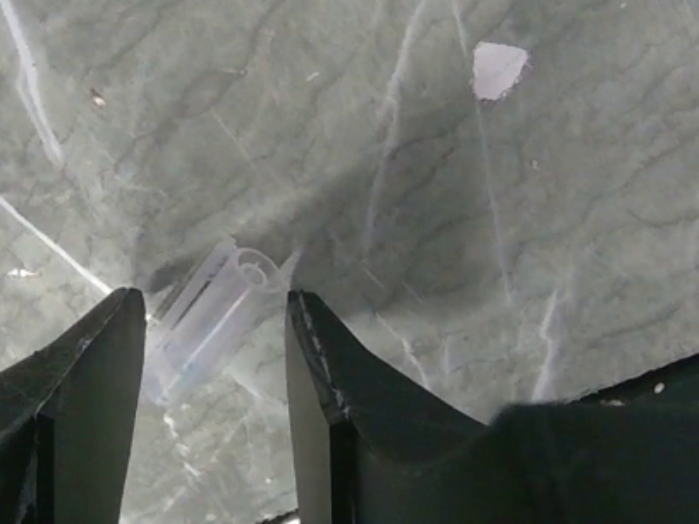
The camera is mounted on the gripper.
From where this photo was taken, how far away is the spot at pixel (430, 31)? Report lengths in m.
around 0.121 meters
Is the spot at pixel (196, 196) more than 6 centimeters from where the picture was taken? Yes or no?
yes
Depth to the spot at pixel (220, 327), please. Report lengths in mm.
around 157 millimeters
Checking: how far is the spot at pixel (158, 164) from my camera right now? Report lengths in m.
around 0.136 meters
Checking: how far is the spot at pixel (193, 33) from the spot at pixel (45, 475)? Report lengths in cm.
around 7.7 centimeters
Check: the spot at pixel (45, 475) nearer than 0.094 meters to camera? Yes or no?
yes
